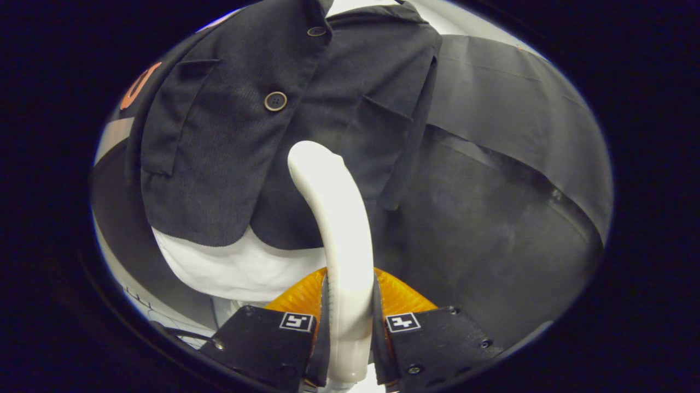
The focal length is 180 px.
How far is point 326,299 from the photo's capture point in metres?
0.090

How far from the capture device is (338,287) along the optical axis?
100 mm

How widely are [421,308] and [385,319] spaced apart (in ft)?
0.080

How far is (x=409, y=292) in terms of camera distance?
0.095m

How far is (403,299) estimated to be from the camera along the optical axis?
87 millimetres

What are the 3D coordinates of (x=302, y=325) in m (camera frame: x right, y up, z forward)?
(-0.023, -0.064, 0.055)

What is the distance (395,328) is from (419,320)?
1.3cm

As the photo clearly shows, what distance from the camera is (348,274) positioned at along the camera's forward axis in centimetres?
10.4

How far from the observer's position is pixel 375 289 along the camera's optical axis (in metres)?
0.102

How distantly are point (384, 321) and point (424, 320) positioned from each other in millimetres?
20

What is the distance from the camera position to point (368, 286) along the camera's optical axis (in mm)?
103

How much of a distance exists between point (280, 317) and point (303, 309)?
19 mm

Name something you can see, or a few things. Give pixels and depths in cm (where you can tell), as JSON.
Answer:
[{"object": "garment steamer", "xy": [336, 230], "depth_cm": 11.4}, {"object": "white garment", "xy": [234, 267]}, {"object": "dark jacket", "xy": [262, 125]}]

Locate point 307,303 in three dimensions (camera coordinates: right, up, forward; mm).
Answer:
(-28, -70, 82)

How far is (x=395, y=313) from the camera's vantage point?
0.074 metres
